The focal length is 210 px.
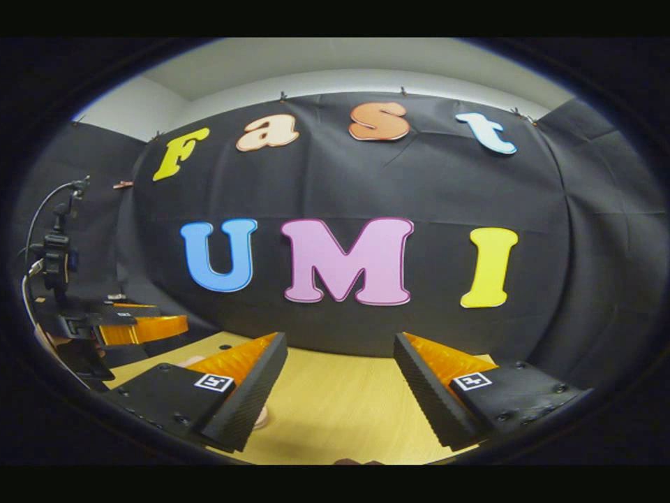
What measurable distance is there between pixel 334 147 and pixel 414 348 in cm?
66.8

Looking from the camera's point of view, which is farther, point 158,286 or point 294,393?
point 158,286

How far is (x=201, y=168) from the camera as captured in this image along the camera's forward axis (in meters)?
0.57

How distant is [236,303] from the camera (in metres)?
0.71

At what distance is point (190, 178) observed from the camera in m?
0.57

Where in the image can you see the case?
(190,362)

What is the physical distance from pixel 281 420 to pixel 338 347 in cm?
37.0

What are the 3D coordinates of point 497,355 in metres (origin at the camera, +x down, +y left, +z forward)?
(0.456, -0.670, 0.535)

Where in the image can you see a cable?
[37,213]

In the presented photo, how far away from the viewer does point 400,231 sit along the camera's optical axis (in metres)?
0.58

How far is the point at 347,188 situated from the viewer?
602mm

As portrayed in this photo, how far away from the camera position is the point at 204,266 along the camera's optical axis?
0.67 m

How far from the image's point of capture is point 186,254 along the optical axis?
638 millimetres

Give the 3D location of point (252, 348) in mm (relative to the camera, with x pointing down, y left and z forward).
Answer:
(69, 53, 113)

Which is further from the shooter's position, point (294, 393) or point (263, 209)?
point (263, 209)

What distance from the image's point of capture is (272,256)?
664 mm

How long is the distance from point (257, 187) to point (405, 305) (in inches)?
25.53

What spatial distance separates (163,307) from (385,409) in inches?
38.52

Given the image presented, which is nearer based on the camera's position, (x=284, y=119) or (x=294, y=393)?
(x=294, y=393)
